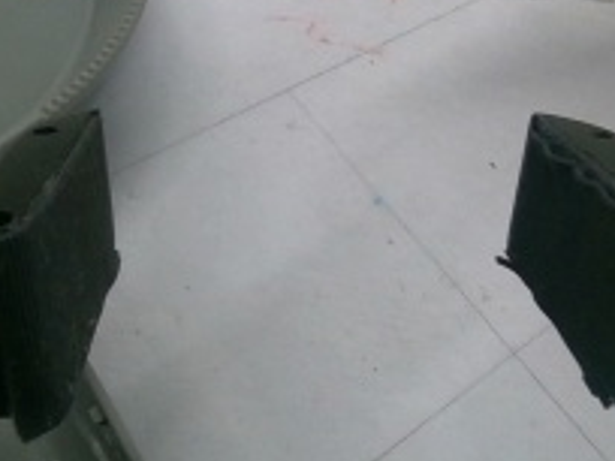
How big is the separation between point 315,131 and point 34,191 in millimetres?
110

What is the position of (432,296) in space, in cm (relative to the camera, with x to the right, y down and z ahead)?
(3.0, 1.6, 16.2)

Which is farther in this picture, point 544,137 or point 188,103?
point 188,103

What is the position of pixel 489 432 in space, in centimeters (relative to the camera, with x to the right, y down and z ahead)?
(4.0, 4.5, 14.7)

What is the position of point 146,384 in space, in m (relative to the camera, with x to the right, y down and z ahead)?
(-0.035, 0.034, 0.142)

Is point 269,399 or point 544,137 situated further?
point 269,399

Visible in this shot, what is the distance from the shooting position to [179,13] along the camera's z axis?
196 mm

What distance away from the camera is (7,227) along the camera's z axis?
0.075 metres

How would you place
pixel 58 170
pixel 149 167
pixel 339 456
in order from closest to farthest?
pixel 58 170
pixel 339 456
pixel 149 167

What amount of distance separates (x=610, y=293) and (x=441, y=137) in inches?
4.12

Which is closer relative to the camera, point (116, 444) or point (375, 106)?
point (116, 444)

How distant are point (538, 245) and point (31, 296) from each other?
7.3 centimetres

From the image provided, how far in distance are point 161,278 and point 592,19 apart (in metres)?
0.163

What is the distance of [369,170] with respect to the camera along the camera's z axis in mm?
177

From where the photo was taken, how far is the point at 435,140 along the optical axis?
0.185 meters

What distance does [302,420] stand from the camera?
14.3 centimetres

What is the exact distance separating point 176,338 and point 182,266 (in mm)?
18

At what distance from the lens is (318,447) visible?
14.1 centimetres

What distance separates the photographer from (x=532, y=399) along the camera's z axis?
152 millimetres

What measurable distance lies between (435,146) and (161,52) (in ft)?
0.273

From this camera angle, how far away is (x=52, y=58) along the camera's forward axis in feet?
0.589

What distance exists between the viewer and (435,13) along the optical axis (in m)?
0.210

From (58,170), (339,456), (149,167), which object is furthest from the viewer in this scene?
(149,167)
